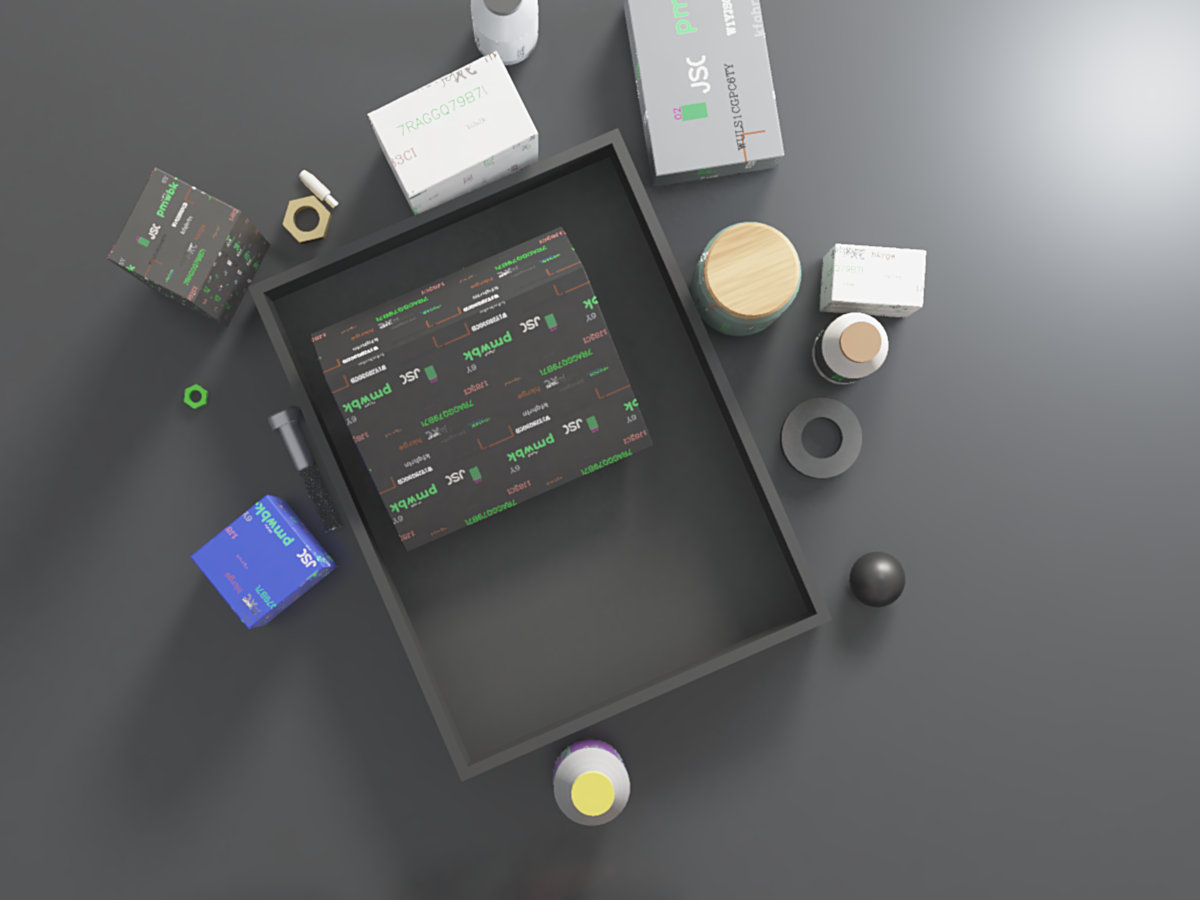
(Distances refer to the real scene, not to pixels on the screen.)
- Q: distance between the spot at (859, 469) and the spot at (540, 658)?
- Close to 0.29 m.
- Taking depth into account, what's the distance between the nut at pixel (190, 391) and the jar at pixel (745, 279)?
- About 0.44 m.
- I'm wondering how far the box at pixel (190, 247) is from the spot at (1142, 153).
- I get 0.75 m.
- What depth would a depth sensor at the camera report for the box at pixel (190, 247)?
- The camera is 1.90 m from the box at pixel (190, 247).
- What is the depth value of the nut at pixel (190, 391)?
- Around 2.09 m.
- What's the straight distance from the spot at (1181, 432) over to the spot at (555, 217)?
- Close to 0.51 m.
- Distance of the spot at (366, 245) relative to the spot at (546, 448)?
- 0.20 m or so.
